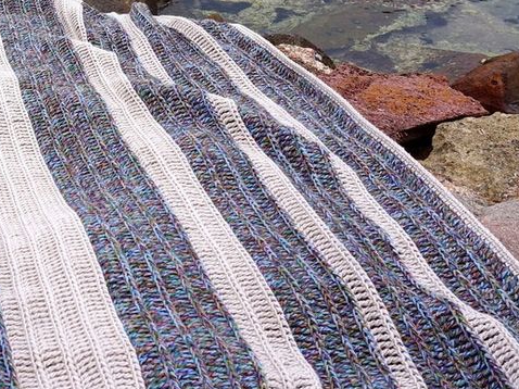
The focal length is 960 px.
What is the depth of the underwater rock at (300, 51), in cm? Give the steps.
Opposite edges: (275, 33), (330, 73)
Actual size ≈ 26.1 cm
Apparent size = √((330 − 275)² + (73 − 33)²) = 68 px
Distance from the camera = focal length × actual size ÷ apparent size = 960 × 26.1 ÷ 68 = 368.5 cm
